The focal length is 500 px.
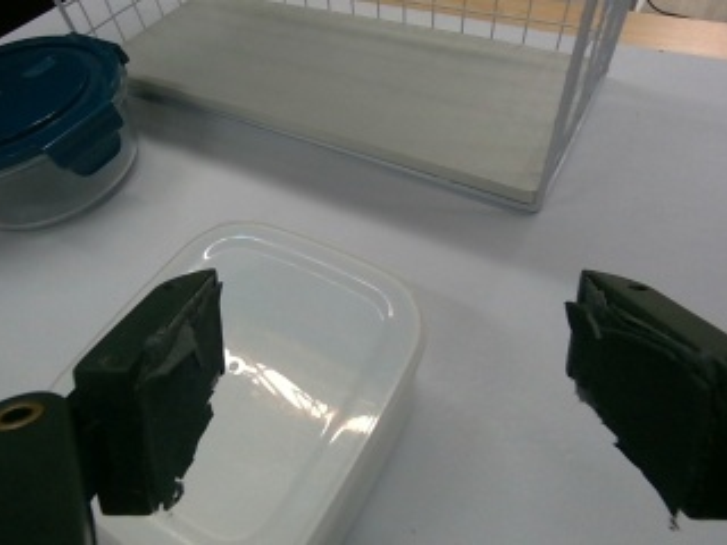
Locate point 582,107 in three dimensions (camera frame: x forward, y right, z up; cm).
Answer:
(33.0, 14.6, 11.0)

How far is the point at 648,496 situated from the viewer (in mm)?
198

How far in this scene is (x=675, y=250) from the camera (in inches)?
10.60

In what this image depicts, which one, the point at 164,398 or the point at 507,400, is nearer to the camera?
the point at 164,398

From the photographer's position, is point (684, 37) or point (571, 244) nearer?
point (571, 244)

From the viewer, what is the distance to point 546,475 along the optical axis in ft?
0.675

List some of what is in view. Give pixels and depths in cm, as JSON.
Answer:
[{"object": "white container", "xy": [291, 350], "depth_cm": 17.5}]

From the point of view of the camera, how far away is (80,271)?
0.968 feet

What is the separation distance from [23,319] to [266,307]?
0.181 metres

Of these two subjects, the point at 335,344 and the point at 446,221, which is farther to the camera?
the point at 446,221

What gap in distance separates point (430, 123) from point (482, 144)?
3.9 cm

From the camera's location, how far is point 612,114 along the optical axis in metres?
0.340

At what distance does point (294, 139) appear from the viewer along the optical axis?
354 millimetres

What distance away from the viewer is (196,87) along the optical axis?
1.258 ft

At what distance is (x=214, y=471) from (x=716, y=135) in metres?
0.355

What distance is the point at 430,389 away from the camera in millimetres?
232

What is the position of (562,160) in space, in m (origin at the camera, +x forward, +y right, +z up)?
(0.312, 0.125, 0.071)

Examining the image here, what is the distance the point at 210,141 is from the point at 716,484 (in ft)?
1.178
